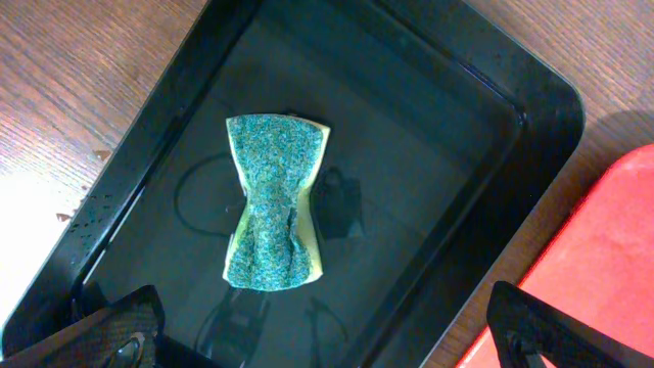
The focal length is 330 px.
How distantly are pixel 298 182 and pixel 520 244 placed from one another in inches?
6.12

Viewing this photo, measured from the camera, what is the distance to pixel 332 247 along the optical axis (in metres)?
0.206

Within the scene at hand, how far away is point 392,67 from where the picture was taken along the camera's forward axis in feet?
0.644

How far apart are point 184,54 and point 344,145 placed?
9.7 centimetres

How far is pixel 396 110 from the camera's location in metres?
0.200

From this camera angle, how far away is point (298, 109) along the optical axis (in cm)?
19.5

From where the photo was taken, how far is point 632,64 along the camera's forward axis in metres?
0.212

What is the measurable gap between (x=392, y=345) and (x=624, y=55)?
23.7 centimetres

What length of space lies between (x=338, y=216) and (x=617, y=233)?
191mm

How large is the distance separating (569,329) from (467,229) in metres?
0.142

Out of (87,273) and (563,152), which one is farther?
(87,273)

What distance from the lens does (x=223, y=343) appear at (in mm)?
207

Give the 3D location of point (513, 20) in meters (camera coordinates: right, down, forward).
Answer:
(0.114, -0.101, 0.203)

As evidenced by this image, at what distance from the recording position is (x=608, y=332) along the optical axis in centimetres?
23.0

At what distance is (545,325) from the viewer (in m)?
0.073

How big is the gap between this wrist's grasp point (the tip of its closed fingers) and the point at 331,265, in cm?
11.3

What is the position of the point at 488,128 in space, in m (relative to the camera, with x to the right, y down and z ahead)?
(0.100, -0.035, 0.205)

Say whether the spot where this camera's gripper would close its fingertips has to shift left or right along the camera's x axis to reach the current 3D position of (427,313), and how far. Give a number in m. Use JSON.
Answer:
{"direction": "right", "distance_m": 0.060}

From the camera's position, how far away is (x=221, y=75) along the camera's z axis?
188 millimetres

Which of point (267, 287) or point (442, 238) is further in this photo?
point (442, 238)

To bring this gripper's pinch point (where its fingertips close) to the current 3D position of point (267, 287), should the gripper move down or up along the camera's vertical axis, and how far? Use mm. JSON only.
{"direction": "down", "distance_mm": 21}

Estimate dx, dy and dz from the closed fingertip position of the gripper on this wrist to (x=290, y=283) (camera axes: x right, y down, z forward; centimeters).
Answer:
(-1.9, 1.9, 8.2)

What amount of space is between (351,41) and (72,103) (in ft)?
0.533

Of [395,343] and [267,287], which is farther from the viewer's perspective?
[395,343]

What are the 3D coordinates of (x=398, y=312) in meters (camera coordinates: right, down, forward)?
(0.045, 0.082, 0.213)
